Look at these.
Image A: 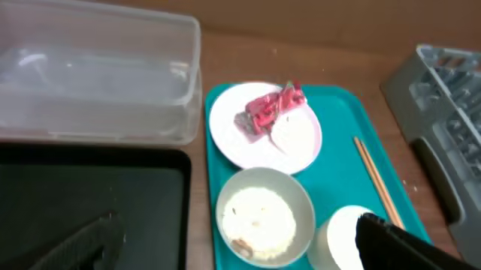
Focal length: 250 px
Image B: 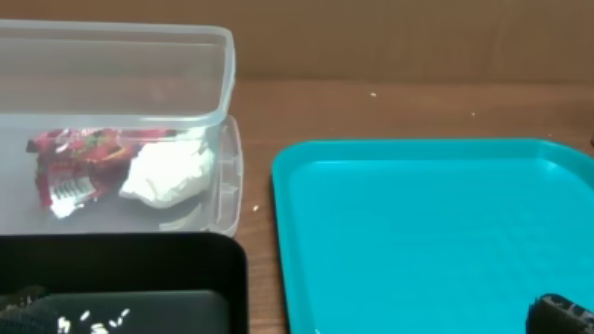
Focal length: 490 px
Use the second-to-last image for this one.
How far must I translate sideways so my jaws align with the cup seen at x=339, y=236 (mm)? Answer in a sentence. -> The TCP must translate sideways to align with the cup seen at x=339, y=236, by 103 millimeters right.
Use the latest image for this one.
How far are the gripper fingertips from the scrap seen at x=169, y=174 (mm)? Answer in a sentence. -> Measured at the fingertips, my distance to the scrap seen at x=169, y=174 is 270 millimeters.
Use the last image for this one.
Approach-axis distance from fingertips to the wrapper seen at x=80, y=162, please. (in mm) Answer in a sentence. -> Ignoring sideways offset, the wrapper seen at x=80, y=162 is ahead of the fingertips along the gripper's pointing direction by 209 millimeters.
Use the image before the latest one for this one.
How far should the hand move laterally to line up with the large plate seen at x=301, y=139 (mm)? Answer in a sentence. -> The arm's lateral step to align the jaws with the large plate seen at x=301, y=139 is 101 millimeters right.
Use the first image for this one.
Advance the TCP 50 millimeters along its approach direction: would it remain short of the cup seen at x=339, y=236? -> yes
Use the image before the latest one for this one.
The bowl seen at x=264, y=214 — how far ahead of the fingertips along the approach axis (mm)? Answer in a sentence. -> Along the gripper's pointing direction, the bowl seen at x=264, y=214 lies ahead of the fingertips by 172 millimeters.
